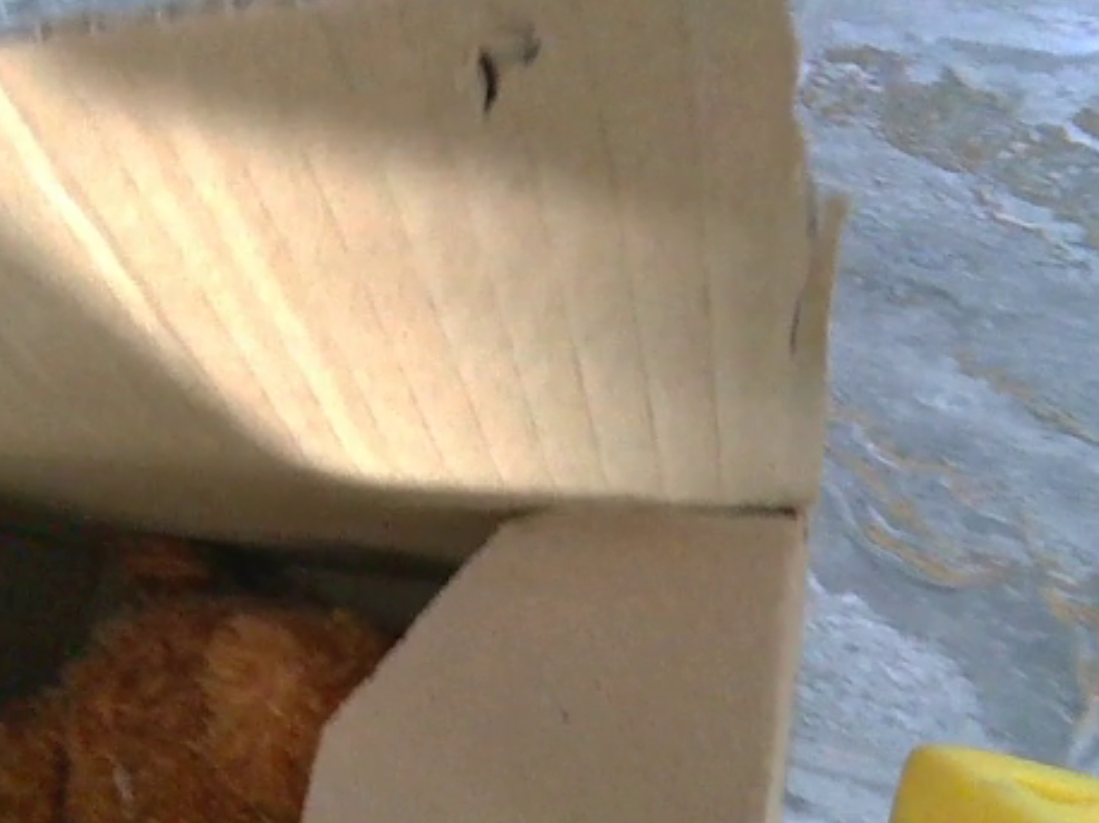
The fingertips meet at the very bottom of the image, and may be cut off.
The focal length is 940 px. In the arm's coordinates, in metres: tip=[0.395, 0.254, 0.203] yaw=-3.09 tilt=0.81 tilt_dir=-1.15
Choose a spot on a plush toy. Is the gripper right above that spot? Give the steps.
Plush toy: pixel (169, 807)
Going straight down, the gripper lands at: (507, 785)
Error right in the picture ≈ -0.094 m
Error up in the picture ≈ -0.008 m
Picture right, in the arm's axes = (cos(yaw), sin(yaw)) = (cos(-3.09), sin(-3.09)) = (-0.999, -0.052)
Picture up, in the arm's axes = (-sin(yaw), cos(yaw)) = (0.052, -0.999)
Move = error right · picture right + error up · picture up = -0.094 · (-0.999, -0.052) + (-0.008) · (0.052, -0.999) = (0.093, 0.013) m
New position = tip + move = (0.395, 0.254) + (0.093, 0.013) = (0.488, 0.267) m
Distance to move = √(0.093² + 0.013²) = 0.094 m
Lined up (within 0.02 m)? 0.094 ≥ 0.02, so no
